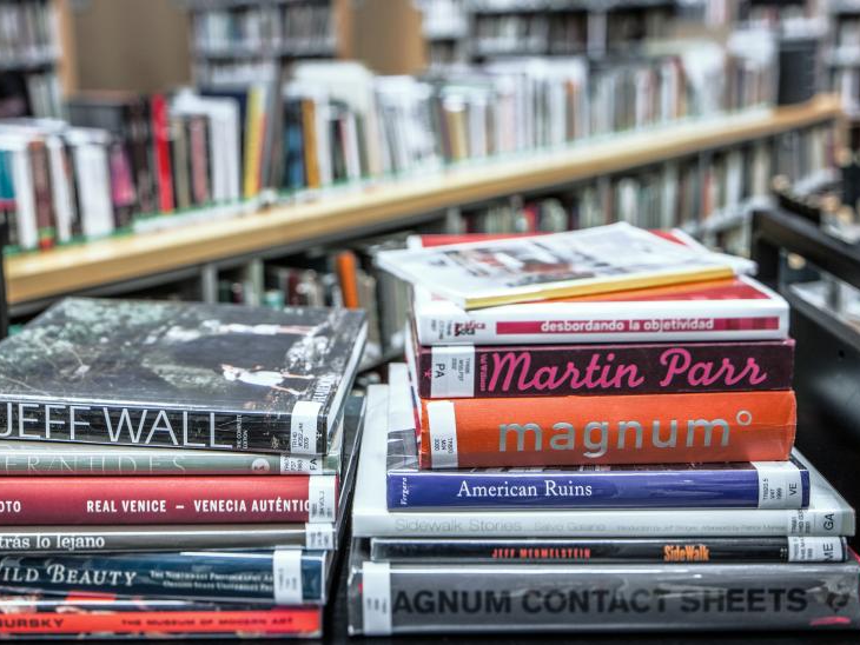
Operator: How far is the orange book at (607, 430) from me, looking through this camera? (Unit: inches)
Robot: 43.5 inches.
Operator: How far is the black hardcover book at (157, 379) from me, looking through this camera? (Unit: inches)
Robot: 45.3 inches.
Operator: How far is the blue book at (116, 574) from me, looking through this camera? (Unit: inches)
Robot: 43.3 inches.
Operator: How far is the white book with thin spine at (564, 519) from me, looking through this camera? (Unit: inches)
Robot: 43.0 inches.
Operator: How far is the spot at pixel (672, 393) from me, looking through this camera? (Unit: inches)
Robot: 43.9 inches.
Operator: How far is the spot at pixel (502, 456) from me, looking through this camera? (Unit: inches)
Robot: 43.6 inches.
